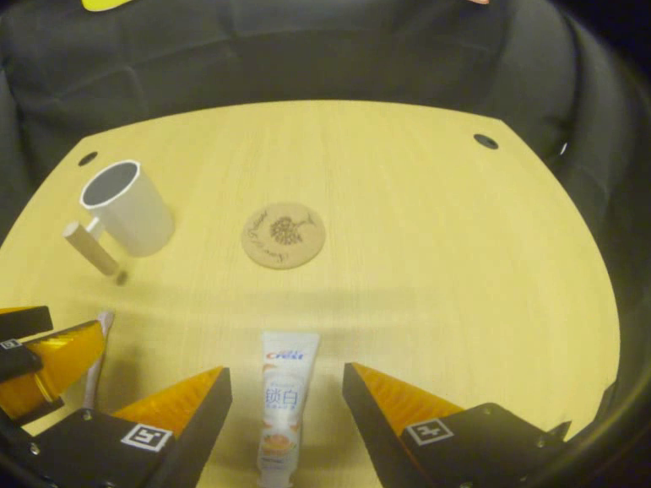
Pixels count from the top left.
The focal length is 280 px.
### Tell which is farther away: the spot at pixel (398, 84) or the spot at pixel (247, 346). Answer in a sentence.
Checking the spot at pixel (398, 84) against the spot at pixel (247, 346), the farther from the camera turns out to be the spot at pixel (398, 84).

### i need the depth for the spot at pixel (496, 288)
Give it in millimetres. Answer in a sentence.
Measured from the camera, the spot at pixel (496, 288) is 266 mm away.

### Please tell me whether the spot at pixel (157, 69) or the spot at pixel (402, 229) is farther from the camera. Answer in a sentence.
In this photo, of the spot at pixel (157, 69) and the spot at pixel (402, 229), the more distant one is the spot at pixel (157, 69).

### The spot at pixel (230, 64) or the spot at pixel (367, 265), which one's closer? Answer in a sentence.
Between the spot at pixel (367, 265) and the spot at pixel (230, 64), the one more in the foreground is the spot at pixel (367, 265).

